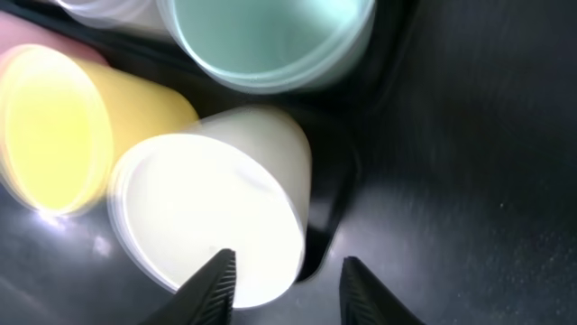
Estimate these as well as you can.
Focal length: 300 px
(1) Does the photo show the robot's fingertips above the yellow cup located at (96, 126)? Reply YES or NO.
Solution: NO
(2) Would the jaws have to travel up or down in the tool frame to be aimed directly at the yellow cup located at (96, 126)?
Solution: up
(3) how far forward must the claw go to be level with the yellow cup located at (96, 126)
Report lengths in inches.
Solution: 1.9 inches
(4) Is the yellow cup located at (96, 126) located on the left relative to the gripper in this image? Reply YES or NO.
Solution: YES
